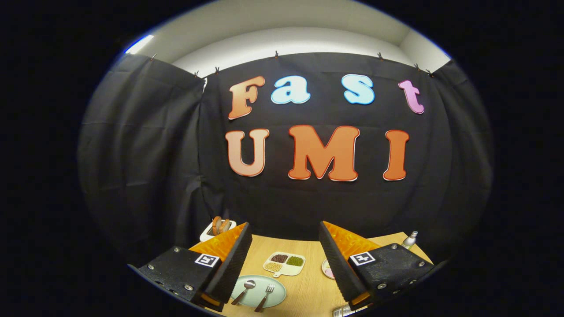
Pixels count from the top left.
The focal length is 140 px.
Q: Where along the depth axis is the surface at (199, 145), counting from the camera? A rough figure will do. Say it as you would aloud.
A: nine hundred eighteen millimetres
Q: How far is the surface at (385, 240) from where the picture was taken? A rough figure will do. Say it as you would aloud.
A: five hundred fifty millimetres
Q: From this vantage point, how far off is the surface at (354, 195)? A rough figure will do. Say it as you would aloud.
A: seven hundred eleven millimetres
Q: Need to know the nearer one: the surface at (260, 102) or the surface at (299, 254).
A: the surface at (299, 254)
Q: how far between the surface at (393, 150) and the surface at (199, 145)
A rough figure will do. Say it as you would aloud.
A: one thousand two hundred fifty-one millimetres
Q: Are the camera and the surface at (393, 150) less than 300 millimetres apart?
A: no
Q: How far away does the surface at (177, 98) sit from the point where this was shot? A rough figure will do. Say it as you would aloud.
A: six hundred ninety-four millimetres
